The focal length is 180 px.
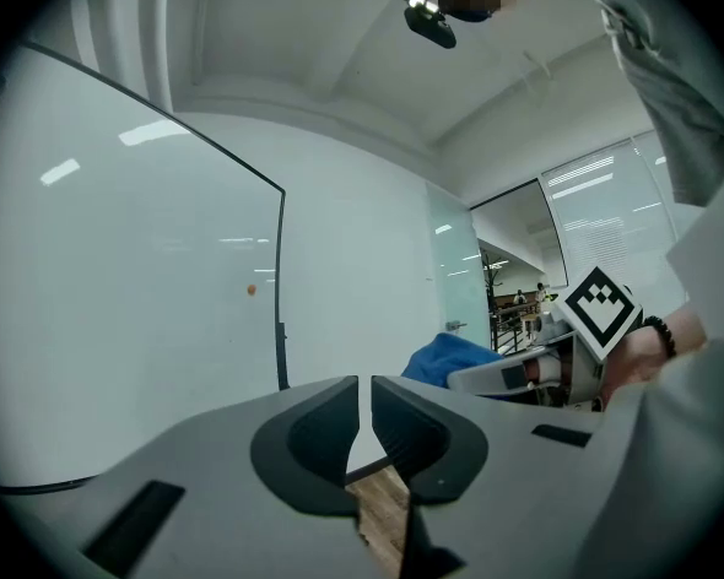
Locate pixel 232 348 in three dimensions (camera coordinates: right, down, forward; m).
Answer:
(-0.371, 0.171, 0.460)

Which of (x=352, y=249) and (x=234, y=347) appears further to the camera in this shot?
(x=352, y=249)

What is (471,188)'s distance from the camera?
187.2 centimetres

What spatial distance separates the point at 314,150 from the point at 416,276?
1146 mm

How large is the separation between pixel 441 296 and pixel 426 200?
0.888m

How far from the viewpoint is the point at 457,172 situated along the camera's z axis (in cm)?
193.2

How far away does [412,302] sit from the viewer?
1.255 meters

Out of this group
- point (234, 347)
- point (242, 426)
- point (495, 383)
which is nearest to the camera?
point (242, 426)

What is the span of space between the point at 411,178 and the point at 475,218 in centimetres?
98.7

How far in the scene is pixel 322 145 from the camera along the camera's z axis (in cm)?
109.4

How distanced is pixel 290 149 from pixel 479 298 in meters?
2.100

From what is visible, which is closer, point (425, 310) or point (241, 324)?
point (241, 324)

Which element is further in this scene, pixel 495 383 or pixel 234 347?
pixel 234 347

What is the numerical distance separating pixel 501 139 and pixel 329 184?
211.1 cm

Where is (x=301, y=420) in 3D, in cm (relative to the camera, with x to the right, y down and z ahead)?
(-2.4, 5.0, 6.1)

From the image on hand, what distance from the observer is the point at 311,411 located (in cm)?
6.7

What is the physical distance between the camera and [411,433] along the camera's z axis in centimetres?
7.1

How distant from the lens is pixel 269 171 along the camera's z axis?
89.4 cm

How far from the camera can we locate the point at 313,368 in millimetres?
879

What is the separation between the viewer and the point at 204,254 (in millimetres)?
407

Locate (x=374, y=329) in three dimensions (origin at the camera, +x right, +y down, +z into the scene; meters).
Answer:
(0.075, 0.238, 1.080)

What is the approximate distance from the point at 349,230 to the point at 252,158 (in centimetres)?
72.6

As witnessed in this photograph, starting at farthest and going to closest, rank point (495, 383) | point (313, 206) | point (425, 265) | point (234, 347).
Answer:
point (425, 265)
point (313, 206)
point (234, 347)
point (495, 383)
